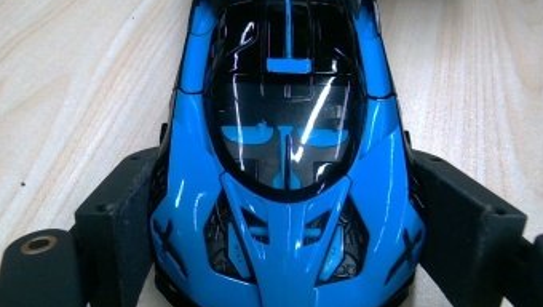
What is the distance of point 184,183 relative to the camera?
77mm

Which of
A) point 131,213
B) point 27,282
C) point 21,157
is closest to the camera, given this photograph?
point 27,282

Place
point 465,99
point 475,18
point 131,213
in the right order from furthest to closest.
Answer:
point 475,18
point 465,99
point 131,213

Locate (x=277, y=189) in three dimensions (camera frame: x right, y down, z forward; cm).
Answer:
(0.1, 0.8, 7.6)

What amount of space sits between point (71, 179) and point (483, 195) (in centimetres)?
11.2

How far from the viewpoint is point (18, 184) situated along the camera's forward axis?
0.106 m

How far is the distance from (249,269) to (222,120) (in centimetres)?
3.4

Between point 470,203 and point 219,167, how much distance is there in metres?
0.051

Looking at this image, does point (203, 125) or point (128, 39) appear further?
point (128, 39)

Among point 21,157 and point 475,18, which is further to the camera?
point 475,18

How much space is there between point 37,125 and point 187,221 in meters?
0.081

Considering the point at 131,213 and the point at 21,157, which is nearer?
the point at 131,213

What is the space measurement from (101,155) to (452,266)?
0.104 m

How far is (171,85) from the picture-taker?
12.7 cm

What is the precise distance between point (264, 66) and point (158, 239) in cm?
4.7

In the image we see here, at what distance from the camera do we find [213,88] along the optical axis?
0.085 metres

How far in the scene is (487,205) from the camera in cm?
6.7

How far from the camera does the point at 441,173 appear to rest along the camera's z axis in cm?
7.9

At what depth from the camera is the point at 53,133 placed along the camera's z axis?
0.115 meters

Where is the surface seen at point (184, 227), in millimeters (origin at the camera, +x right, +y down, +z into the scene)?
(-19, 16, 73)

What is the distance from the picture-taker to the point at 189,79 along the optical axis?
8.8cm

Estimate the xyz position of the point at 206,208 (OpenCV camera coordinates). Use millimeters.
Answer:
(-14, 12, 75)

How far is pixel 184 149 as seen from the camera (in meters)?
0.080
